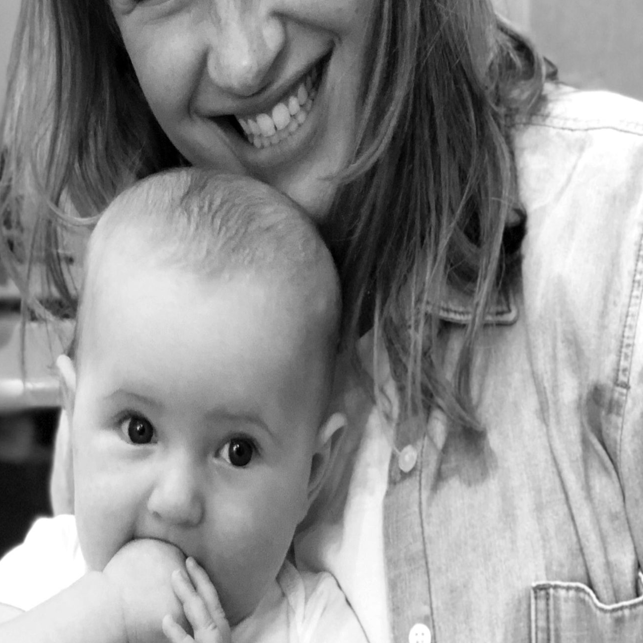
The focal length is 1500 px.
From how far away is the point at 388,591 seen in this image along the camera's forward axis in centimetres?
115

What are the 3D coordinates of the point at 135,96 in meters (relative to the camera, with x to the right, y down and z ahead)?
(-0.17, -0.21, 1.39)

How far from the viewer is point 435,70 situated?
3.91 feet

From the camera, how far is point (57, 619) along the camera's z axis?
3.49ft

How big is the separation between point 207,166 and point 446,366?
27cm

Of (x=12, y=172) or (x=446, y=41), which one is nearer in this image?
(x=446, y=41)

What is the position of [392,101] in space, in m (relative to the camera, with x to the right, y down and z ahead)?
(0.06, -0.17, 1.16)

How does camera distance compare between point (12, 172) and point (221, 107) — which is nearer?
point (221, 107)

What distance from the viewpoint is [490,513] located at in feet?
3.75

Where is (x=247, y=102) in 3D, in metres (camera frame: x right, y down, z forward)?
(-0.06, -0.17, 1.16)

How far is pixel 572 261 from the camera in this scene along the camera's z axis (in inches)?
44.6

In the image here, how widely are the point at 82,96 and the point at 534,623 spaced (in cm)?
62

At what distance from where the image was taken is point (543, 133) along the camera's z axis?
4.02ft

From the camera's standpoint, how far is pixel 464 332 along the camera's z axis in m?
1.17

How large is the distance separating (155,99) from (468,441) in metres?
0.37

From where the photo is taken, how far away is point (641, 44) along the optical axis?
5.28 feet

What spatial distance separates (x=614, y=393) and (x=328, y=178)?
0.91 feet

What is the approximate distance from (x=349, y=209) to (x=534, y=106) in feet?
0.61

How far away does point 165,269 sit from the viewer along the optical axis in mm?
1104

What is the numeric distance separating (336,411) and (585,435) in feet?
0.70

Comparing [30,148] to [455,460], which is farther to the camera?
[30,148]
